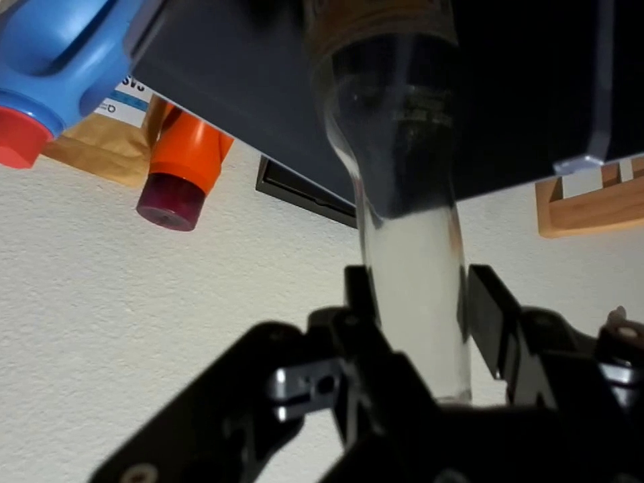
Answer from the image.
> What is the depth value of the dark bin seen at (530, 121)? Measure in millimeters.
In camera coordinates, the dark bin seen at (530, 121) has a depth of 184 mm.
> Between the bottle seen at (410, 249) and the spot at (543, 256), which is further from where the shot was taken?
Seen from the camera, of the spot at (543, 256) and the bottle seen at (410, 249) the further one is the spot at (543, 256).
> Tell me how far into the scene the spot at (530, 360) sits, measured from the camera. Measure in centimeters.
In camera coordinates, the spot at (530, 360) has a depth of 10.7 cm.
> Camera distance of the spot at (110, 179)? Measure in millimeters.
The depth of the spot at (110, 179) is 692 mm.
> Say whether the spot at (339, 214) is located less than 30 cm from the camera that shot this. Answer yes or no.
no
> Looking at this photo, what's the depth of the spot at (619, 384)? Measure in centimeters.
The range from the camera to the spot at (619, 384) is 11.6 cm.
